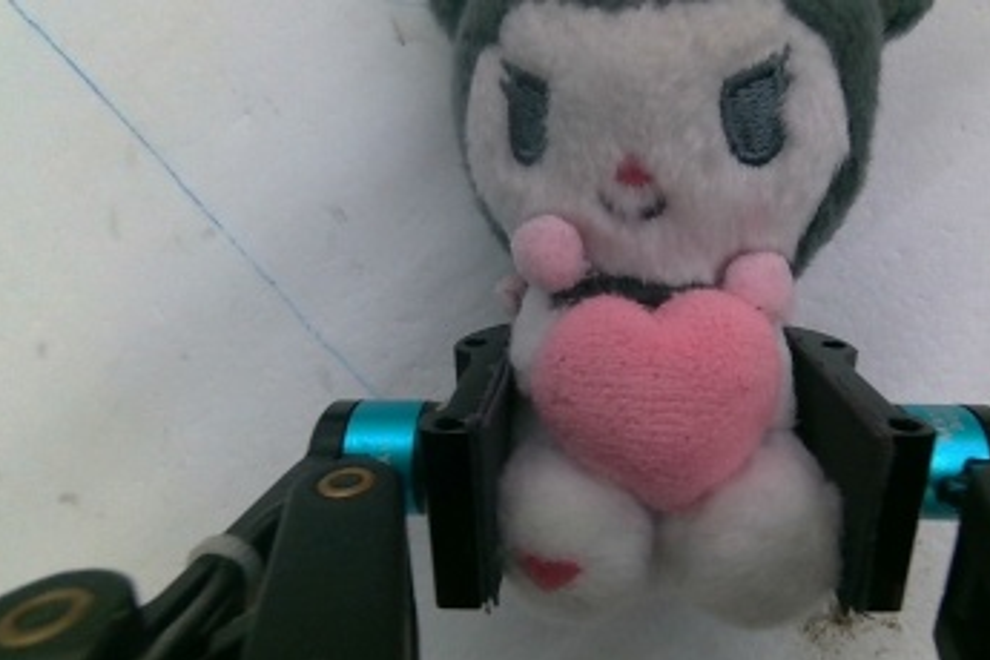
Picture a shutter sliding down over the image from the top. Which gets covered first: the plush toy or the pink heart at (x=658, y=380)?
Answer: The plush toy.
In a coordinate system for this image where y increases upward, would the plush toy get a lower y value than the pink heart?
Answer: No.
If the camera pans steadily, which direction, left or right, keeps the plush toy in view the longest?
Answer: Right.
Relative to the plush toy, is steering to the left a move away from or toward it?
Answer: Away from.
